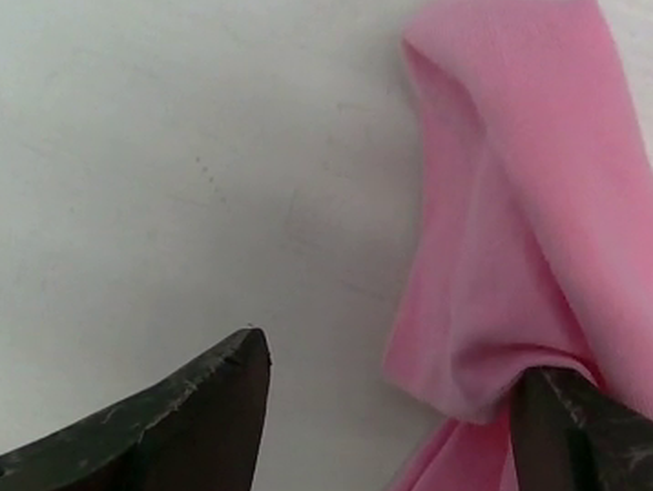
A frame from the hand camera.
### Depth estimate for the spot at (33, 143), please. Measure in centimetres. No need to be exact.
19 centimetres.

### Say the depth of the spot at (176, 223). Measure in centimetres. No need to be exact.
19 centimetres.

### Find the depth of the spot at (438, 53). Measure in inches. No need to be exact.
6 inches.

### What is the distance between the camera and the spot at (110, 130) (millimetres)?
191 millimetres.

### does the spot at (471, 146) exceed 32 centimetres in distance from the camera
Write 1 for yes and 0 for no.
0

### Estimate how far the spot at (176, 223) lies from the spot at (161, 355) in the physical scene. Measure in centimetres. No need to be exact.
3 centimetres.

